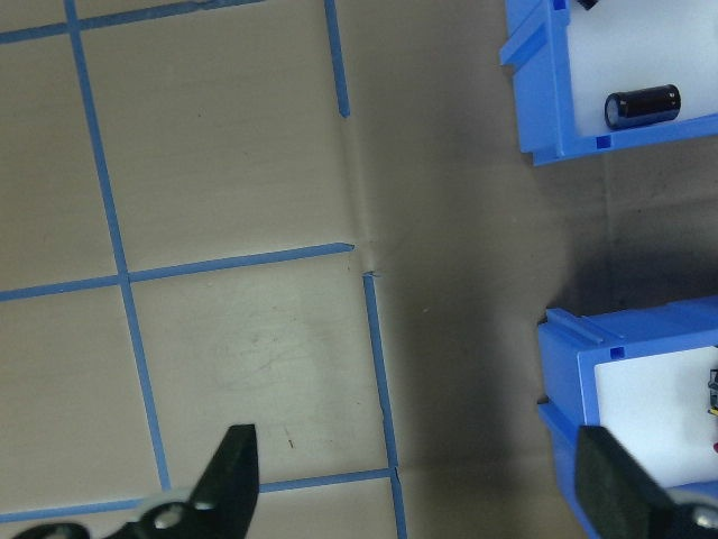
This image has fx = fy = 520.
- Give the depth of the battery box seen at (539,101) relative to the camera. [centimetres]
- Approximately 41.4 cm
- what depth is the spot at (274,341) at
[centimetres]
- Approximately 51.7 cm
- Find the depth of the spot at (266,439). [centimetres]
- Approximately 53.2 cm
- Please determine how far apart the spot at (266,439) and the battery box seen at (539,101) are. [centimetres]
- Approximately 40.7 cm
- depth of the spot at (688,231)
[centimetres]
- Approximately 49.3 cm
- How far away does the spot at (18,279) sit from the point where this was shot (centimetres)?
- Approximately 51.4 cm
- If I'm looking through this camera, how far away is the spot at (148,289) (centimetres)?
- Approximately 51.3 cm
